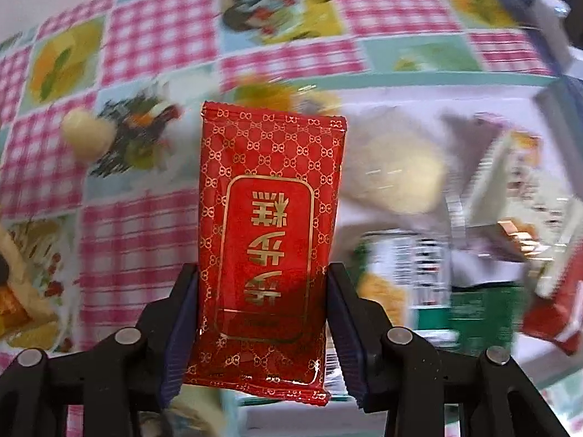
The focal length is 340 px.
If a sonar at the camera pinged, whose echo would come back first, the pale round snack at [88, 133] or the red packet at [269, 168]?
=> The red packet.
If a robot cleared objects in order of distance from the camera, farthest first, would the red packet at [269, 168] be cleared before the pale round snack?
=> No.
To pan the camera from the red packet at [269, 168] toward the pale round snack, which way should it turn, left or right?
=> Left.
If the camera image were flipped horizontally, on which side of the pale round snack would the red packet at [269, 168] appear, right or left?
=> Left.
